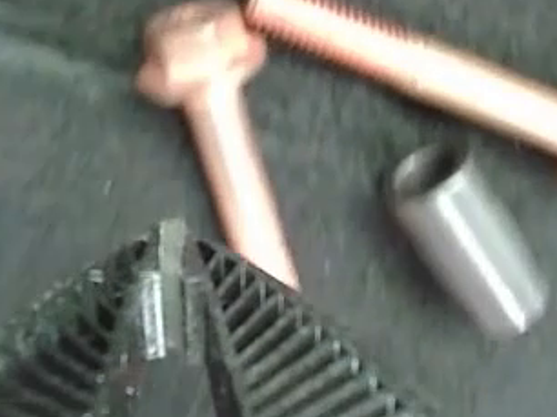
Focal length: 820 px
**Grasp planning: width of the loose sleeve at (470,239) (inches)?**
0.6

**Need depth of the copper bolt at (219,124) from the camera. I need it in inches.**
4.8

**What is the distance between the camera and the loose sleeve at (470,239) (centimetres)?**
12.8

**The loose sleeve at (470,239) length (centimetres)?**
3.4

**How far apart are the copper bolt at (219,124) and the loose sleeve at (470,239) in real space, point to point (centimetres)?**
4.3

